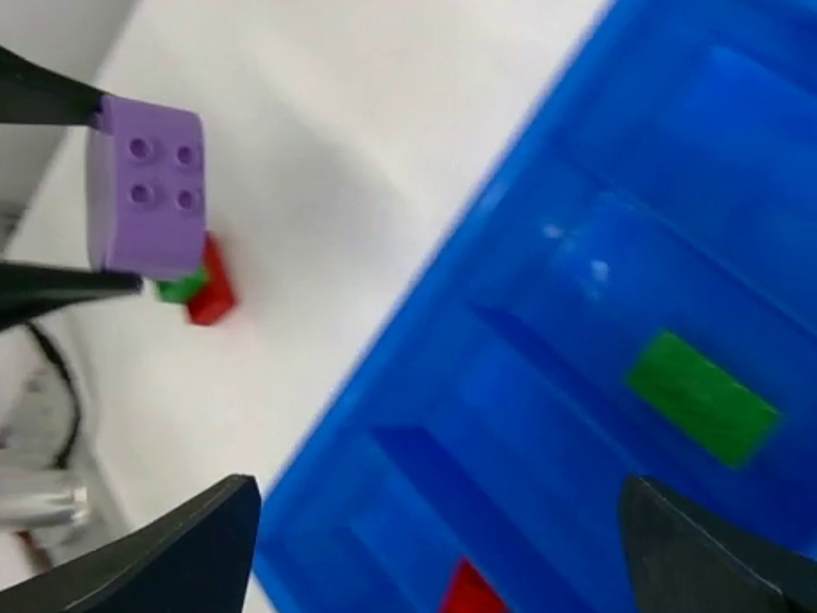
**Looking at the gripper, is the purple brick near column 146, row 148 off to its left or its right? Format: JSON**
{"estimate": "left"}

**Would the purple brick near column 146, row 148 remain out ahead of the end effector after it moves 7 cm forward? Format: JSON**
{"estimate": true}

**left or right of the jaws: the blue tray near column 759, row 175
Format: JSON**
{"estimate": "right"}

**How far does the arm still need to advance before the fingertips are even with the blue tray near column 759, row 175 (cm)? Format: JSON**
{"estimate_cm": 19.4}

